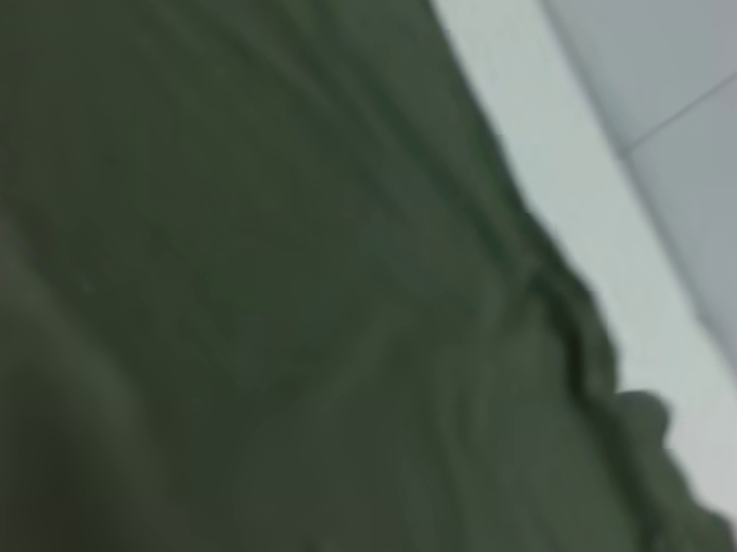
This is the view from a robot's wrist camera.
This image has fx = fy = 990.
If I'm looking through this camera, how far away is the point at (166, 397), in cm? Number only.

27.5

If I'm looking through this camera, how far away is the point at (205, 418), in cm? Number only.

28.3

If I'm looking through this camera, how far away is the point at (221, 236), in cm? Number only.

34.0

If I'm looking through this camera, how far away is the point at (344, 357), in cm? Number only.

36.0

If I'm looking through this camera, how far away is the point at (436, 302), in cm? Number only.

44.8

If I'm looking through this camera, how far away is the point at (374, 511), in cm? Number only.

32.4

